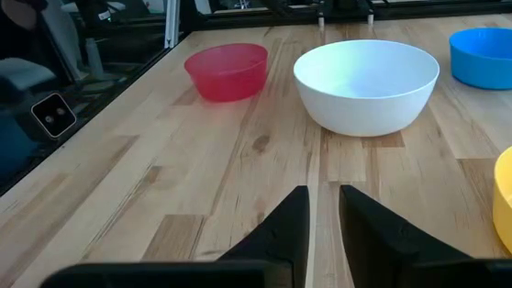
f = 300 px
Which side would I find the white bowl at pixel [368, 84] on relative to my fingers, left or right?
I'm going with right.

How deep is the white bowl at pixel [368, 84] relative to the fingertips, in the gripper's pointing direction?
311 millimeters or so.

